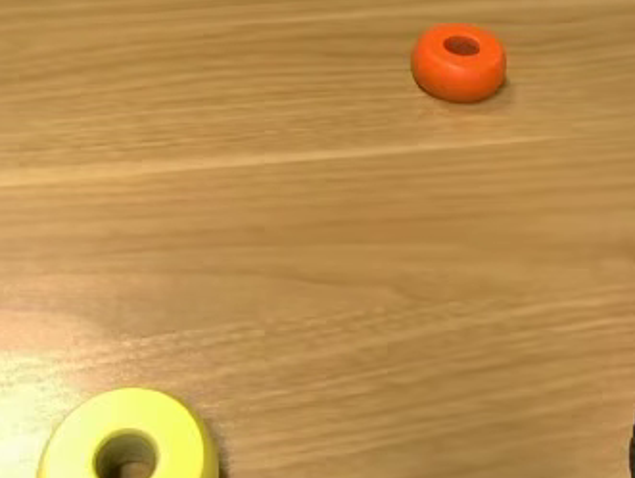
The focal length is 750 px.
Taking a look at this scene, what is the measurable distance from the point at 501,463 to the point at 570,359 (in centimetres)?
4.7

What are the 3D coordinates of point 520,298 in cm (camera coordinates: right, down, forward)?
(7.1, 2.0, 27.1)

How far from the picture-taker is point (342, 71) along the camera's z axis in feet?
1.171

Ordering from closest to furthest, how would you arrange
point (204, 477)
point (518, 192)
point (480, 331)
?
1. point (204, 477)
2. point (480, 331)
3. point (518, 192)

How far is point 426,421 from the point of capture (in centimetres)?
23.6

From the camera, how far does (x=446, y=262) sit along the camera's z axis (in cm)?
28.1

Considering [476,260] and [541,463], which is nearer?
[541,463]

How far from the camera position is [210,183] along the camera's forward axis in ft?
0.986

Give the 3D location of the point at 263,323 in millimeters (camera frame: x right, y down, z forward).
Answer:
(-18, 28, 256)

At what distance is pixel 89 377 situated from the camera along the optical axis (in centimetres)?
23.8

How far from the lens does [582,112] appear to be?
34.8cm

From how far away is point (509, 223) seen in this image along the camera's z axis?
0.296m

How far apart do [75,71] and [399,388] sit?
21.4 cm

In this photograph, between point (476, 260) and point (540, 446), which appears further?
point (476, 260)

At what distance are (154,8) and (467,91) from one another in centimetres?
17.0

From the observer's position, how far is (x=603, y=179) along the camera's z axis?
31.7cm

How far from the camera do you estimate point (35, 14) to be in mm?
375

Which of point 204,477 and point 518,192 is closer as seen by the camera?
point 204,477

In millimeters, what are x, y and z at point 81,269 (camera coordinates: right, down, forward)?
(-84, 11, 266)

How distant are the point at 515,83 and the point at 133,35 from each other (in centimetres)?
19.0

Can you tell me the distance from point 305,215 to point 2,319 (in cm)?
11.5

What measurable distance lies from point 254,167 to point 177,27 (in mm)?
113

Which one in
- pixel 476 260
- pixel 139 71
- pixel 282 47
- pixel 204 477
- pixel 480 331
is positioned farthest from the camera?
pixel 282 47
